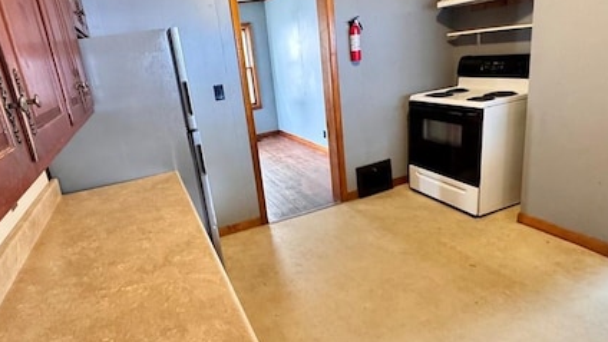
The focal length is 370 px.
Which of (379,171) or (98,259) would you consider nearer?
(98,259)

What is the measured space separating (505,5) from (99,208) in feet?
10.5

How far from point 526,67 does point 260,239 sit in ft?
7.96

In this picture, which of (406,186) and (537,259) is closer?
(537,259)

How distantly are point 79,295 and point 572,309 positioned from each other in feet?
7.46

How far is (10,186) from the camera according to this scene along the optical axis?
1.90ft

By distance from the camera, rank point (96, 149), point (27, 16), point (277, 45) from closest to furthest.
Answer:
1. point (27, 16)
2. point (96, 149)
3. point (277, 45)

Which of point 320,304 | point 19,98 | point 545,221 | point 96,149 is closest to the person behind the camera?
point 19,98

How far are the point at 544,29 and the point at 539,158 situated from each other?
0.84m

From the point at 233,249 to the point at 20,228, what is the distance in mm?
1814

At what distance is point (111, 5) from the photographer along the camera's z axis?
242cm

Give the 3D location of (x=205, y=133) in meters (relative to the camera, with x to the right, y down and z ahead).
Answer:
(-0.80, -0.30, 2.91)

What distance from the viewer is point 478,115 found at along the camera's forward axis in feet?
9.12

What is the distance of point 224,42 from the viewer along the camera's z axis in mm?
2786

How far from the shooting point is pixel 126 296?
0.95m

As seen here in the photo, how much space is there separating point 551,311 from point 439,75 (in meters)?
2.27

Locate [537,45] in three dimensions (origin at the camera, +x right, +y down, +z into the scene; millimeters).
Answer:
(1454, -802, 2471)

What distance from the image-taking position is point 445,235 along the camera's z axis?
2.86m

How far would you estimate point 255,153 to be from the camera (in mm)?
3101

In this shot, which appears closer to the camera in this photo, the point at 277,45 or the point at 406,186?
the point at 406,186

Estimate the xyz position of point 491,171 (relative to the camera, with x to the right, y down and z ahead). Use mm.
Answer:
(1402, -6, 2973)

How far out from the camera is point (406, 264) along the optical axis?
2537mm

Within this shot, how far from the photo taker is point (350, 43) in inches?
126
